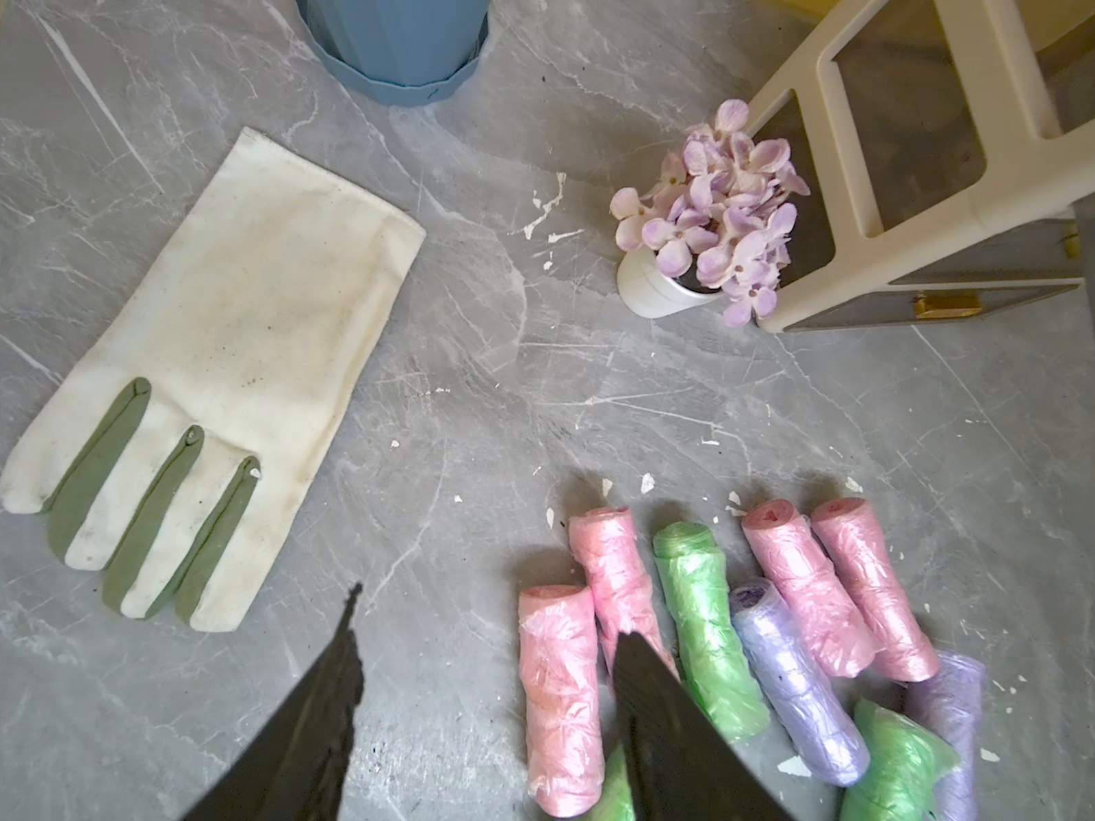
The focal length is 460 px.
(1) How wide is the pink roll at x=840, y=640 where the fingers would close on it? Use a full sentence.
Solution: The width across the pink roll at x=840, y=640 works out to 1.3 inches.
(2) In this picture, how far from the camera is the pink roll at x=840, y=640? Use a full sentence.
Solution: From the lens, the pink roll at x=840, y=640 is about 11.0 inches away.
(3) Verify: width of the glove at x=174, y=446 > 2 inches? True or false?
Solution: True.
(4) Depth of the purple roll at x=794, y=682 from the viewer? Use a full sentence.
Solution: The purple roll at x=794, y=682 is at a depth of 10.7 inches.
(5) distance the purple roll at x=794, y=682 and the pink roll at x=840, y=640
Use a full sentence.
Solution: The distance separating the purple roll at x=794, y=682 and the pink roll at x=840, y=640 is roughly 1.6 inches.
